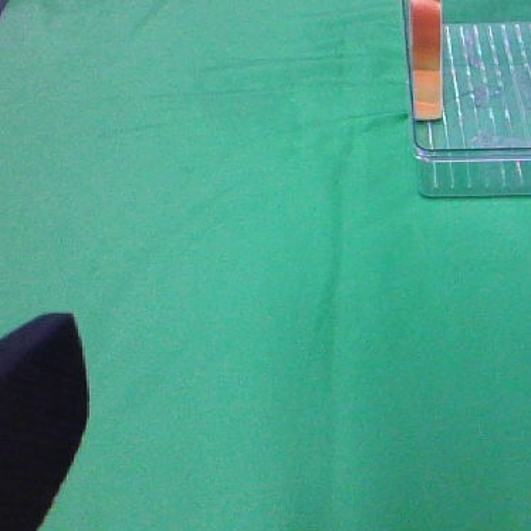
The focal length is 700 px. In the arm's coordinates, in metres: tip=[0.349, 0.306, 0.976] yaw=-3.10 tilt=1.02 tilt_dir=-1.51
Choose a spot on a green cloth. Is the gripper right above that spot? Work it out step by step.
Green cloth: pixel (337, 357)
Going straight down, the gripper lands: below the picture
Offset right in the picture ≈ -0.013 m
Offset up in the picture ≈ 0.104 m
Picture right, in the arm's axes = (cos(yaw), sin(yaw)) = (cos(-3.10), sin(-3.10)) = (-0.999, -0.042)
Picture up, in the arm's axes = (-sin(yaw), cos(yaw)) = (0.042, -0.999)
Move = offset right × picture right + offset up × picture up = -0.013 × (-0.999, -0.042) + 0.104 × (0.042, -0.999) = (0.017, -0.103) m
Goal = tip + move = (0.349, 0.306) + (0.017, -0.103) = (0.366, 0.203) m
Distance to move = √(0.017² + (-0.103)²) = 0.104 m
Lined up (within 0.02 m)? 0.104 ≥ 0.02, so no
